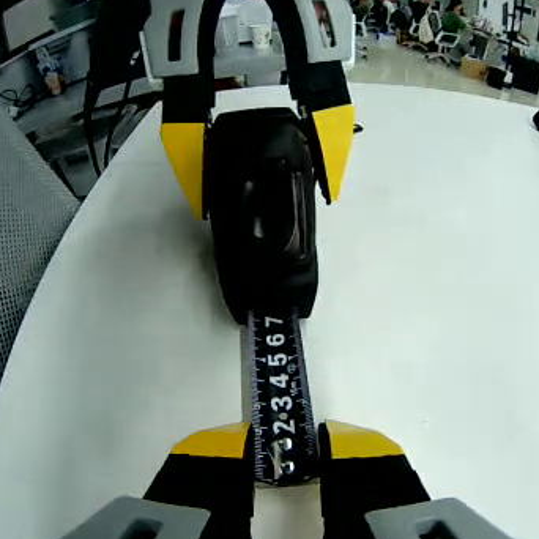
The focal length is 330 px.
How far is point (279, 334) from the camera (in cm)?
14.2
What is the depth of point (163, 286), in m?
0.182
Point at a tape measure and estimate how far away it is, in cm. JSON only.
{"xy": [281, 393], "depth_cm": 12.5}
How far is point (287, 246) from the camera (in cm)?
12.9
